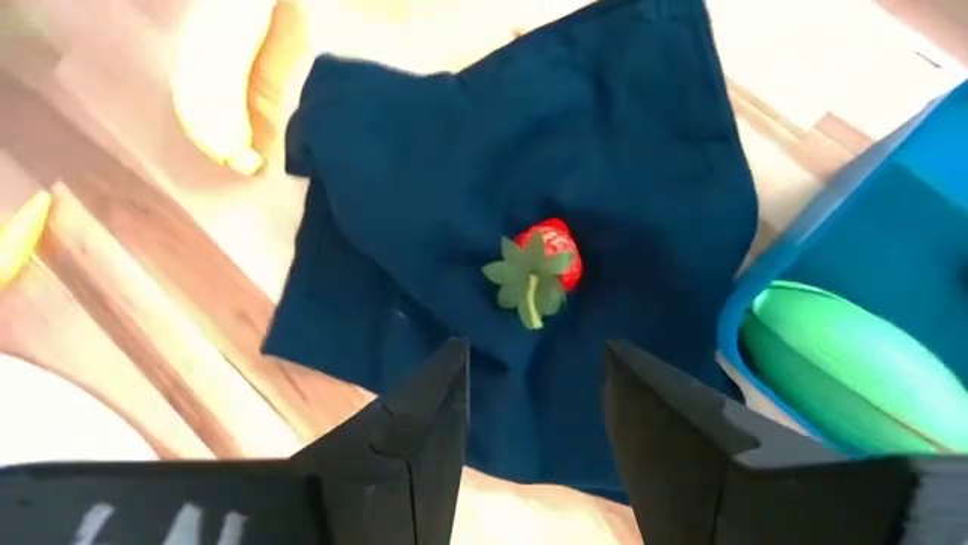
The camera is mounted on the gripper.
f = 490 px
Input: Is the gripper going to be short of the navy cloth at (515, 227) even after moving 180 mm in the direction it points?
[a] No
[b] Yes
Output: [a] No
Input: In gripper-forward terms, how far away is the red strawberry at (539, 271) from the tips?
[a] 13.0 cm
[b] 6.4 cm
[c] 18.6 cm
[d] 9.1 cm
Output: [d] 9.1 cm
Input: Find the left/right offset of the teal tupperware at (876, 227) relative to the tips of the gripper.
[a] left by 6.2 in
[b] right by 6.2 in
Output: [b] right by 6.2 in
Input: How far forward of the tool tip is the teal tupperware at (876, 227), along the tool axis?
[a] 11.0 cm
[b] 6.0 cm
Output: [a] 11.0 cm
